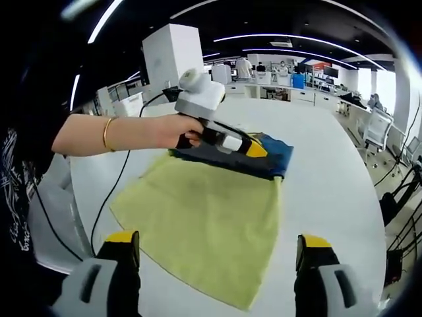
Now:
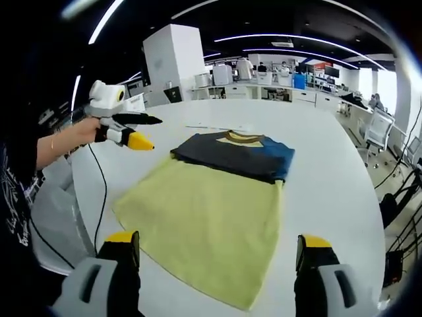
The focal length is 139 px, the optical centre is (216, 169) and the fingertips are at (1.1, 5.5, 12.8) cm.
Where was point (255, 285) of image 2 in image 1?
[254, 284]
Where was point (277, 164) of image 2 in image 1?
[275, 161]
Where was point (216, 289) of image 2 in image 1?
[214, 288]
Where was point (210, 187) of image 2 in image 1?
[208, 184]
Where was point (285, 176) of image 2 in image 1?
[284, 173]
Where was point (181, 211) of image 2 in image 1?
[179, 207]
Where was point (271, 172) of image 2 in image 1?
[269, 169]
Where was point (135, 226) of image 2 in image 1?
[133, 224]
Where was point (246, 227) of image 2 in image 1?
[245, 224]
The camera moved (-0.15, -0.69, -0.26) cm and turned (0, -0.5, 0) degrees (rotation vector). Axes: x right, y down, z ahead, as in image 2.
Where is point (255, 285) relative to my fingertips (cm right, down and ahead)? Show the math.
In image 1: (254, 284)
Lens distortion: too large to triangulate
Depth by eye: about 13.1 cm
Right of the camera: about 5.1 cm
Down from the camera: about 15.2 cm
From the fingertips = (right, down, depth) - fingertips = (5.1, 15.2, 13.1) - (1.1, 5.5, 12.8) = (4.0, 9.7, 0.3) cm
If I closed now, would that point be between the fingertips? no
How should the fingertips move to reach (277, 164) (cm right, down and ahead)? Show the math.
In image 1: (275, 161)
Lens distortion: small
Without the rotation = (275, 161) rotated by (0, 0.5, 0) degrees = (276, 161)
Parallax in y = 161 - 164 = -3 px, too small to triangulate
Depth by eye: about 30.5 cm
Right of the camera: about 14.2 cm
Down from the camera: about -1.2 cm
From the fingertips = (right, down, depth) - fingertips = (14.2, -1.2, 30.5) - (1.1, 5.5, 12.8) = (13.1, -6.7, 17.7) cm
If I closed now, would that point be between the fingertips? no
